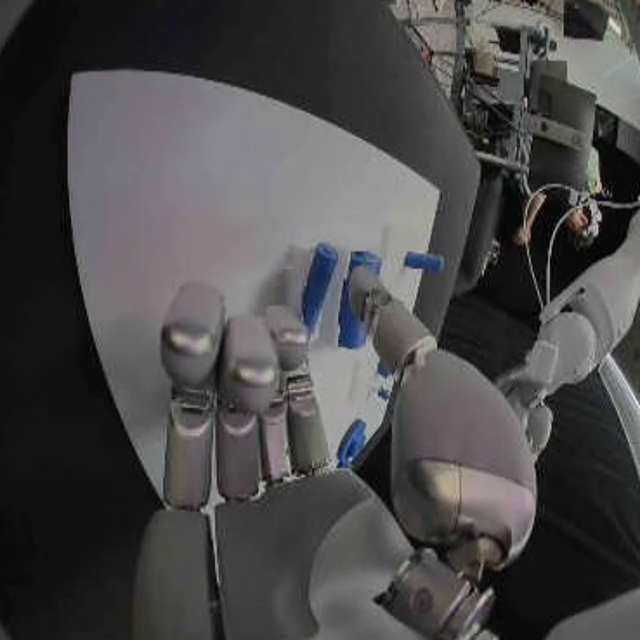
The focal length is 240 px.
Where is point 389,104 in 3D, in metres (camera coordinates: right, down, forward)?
(0.057, -0.148, 0.163)

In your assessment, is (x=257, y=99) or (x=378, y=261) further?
(x=378, y=261)

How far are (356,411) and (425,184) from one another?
0.848 ft

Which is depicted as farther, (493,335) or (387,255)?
(493,335)

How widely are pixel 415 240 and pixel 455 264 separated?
15.09 inches

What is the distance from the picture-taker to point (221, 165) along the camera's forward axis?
3.61 inches

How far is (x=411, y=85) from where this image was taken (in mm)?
173

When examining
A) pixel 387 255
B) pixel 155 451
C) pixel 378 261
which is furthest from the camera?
pixel 387 255

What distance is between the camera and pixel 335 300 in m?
0.188

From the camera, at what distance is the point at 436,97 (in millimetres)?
211

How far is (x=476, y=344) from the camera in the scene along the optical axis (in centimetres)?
179.6

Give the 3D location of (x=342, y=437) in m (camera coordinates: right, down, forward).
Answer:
(0.031, 0.132, 0.309)

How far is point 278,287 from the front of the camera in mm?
140

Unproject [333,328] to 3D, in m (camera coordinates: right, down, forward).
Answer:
(0.012, 0.006, 0.200)

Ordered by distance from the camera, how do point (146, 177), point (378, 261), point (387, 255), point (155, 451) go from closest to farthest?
1. point (146, 177)
2. point (155, 451)
3. point (378, 261)
4. point (387, 255)

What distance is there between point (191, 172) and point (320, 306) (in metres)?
0.099

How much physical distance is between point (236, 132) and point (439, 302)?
0.563 m

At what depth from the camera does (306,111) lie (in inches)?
4.64

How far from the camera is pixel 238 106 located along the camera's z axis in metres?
0.086

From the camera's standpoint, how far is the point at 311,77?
0.357ft

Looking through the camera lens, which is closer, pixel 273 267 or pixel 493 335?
pixel 273 267

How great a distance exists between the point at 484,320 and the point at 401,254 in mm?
2580

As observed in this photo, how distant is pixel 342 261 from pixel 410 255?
0.115 metres
